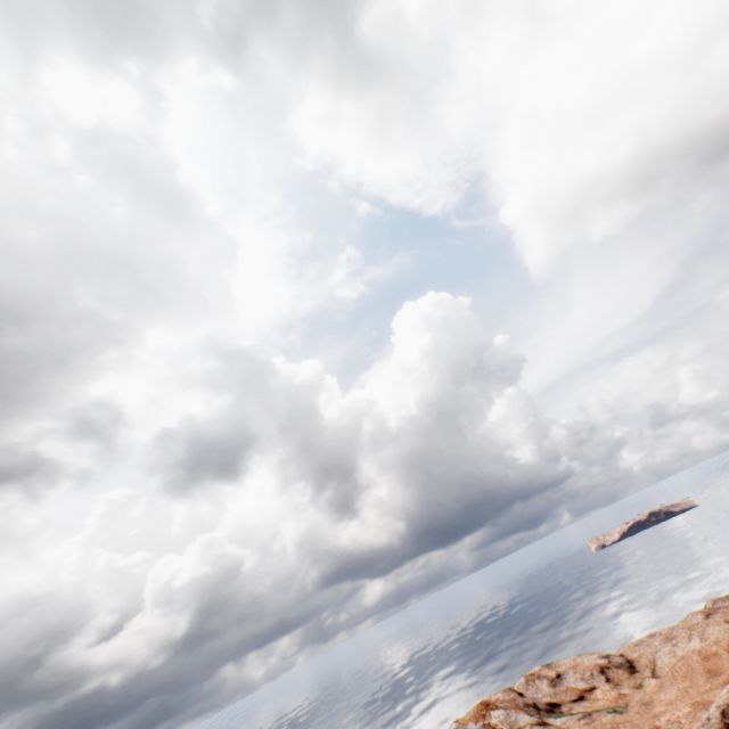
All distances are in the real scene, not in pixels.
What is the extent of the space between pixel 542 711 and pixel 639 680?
39.1ft

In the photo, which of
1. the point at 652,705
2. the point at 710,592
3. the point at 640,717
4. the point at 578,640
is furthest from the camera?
the point at 578,640

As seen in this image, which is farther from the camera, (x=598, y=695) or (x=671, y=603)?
(x=671, y=603)

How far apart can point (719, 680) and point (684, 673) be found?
323cm

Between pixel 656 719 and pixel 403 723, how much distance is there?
85.5 m

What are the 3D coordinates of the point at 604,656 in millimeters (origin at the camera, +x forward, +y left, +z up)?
(35875, -23599, -28756)

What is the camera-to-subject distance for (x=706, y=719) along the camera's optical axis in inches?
522

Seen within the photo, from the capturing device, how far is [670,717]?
17.8 m

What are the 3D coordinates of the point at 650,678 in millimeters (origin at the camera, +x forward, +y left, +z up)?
(30719, -24143, -26447)

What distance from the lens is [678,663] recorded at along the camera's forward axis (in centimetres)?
2764

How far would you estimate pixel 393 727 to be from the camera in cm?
7969

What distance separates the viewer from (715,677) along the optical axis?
24391 mm

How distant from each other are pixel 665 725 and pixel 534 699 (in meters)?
13.3

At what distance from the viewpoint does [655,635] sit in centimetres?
4150

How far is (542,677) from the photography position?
32875mm

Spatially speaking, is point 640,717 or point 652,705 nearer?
point 640,717

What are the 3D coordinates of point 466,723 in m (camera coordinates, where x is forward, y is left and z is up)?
(21.75, -6.08, -21.44)

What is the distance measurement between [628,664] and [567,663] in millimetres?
5272

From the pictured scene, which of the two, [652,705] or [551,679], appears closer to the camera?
[652,705]

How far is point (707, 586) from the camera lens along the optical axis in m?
73.7

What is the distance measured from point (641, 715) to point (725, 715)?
31.2ft

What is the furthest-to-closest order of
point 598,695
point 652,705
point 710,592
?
point 710,592 → point 598,695 → point 652,705

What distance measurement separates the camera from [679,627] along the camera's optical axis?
3634cm
